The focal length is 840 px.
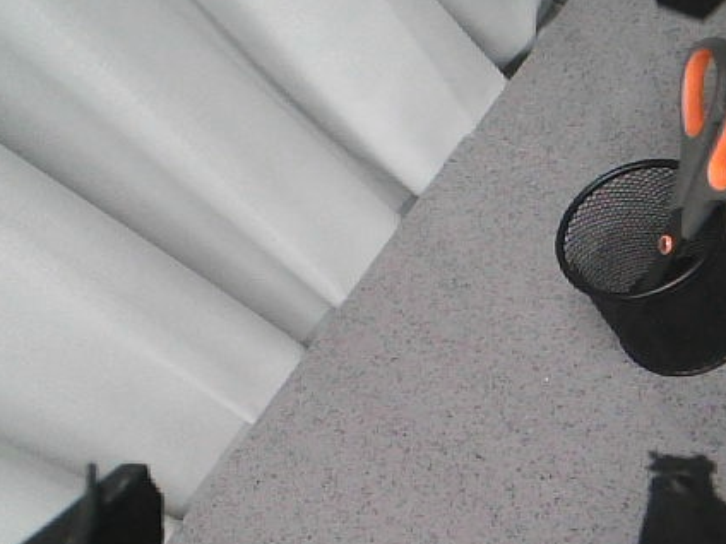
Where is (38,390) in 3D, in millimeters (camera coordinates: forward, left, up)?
(564, 211, -78)

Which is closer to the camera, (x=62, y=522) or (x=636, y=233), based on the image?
(x=62, y=522)

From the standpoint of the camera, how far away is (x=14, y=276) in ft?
1.63

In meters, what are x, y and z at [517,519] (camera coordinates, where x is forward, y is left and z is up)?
(0.488, -0.091, -0.145)

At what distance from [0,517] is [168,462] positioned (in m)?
0.13

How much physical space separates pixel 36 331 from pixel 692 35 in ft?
1.64

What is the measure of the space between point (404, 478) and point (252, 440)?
14.3 cm

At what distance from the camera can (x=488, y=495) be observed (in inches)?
19.95

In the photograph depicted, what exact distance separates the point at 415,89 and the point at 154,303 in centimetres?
25.3

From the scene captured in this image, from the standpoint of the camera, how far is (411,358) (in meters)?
0.60

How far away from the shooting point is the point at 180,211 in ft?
1.90

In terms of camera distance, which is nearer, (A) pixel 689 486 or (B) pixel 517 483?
(A) pixel 689 486

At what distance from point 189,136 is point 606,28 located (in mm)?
353

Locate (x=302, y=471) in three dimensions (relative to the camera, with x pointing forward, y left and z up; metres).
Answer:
(0.595, 0.043, -0.141)

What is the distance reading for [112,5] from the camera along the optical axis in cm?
49.0

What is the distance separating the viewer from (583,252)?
0.47 meters

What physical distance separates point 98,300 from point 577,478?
30.5 centimetres

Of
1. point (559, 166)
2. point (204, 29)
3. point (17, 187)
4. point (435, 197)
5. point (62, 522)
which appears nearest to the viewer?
point (62, 522)

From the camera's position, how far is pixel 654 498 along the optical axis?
107 millimetres

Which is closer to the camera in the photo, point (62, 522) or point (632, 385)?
point (62, 522)

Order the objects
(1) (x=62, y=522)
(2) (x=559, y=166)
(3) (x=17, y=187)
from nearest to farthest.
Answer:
(1) (x=62, y=522) → (3) (x=17, y=187) → (2) (x=559, y=166)

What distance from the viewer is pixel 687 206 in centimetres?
42.4

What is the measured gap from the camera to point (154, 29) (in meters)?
0.51
